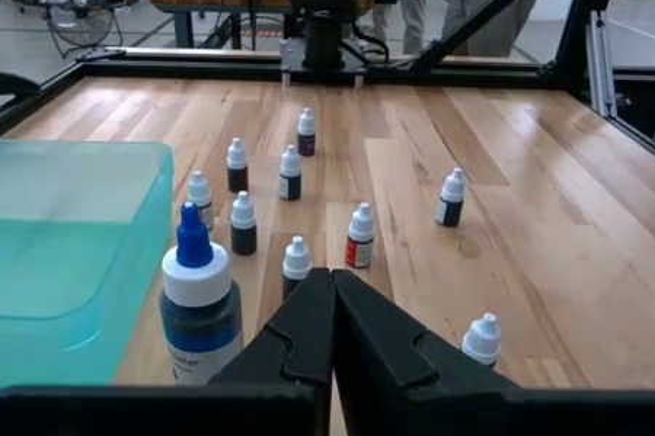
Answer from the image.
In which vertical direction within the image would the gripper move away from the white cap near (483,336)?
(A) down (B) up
B

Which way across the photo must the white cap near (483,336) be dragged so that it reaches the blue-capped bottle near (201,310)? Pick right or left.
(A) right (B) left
B

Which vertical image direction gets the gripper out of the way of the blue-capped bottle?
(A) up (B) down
A

